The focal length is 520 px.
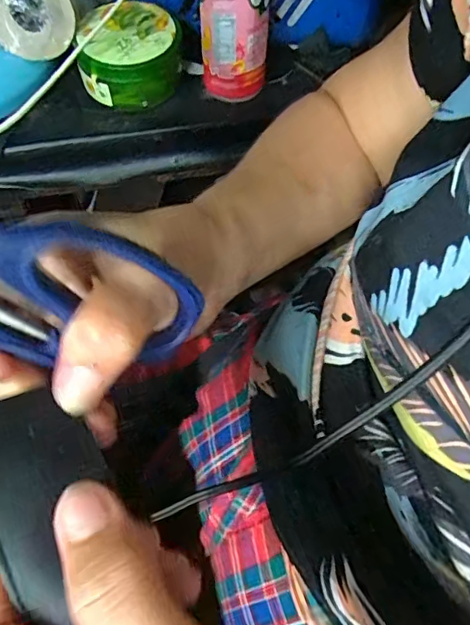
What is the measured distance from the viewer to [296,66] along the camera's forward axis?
0.533 metres

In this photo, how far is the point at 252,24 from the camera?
1.451 ft

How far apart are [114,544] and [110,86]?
17.79 inches

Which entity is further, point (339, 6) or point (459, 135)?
point (339, 6)

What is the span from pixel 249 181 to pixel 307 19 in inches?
13.97

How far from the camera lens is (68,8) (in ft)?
1.467

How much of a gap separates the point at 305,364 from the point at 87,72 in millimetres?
366

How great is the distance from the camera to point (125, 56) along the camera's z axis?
45.4cm

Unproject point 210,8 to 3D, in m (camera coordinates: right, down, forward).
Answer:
(-0.022, -0.271, 0.437)

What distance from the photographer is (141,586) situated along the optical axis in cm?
12.3

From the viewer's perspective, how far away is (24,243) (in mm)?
141

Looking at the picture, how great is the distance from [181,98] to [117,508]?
45.5 cm

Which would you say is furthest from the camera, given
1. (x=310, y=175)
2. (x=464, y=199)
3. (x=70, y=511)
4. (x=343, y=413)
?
(x=310, y=175)

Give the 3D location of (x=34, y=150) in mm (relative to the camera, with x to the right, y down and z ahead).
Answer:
(-195, -159, 483)

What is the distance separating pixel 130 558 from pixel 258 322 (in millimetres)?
208

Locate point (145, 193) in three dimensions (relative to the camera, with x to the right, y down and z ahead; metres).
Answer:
(-0.093, -0.124, 0.518)

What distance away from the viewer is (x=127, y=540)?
0.132 m

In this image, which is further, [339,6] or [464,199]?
[339,6]

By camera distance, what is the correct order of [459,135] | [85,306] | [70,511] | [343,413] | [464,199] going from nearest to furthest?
[70,511], [85,306], [464,199], [459,135], [343,413]

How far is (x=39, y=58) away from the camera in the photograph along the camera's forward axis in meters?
0.475

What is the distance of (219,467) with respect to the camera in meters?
0.319

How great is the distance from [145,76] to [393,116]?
279mm
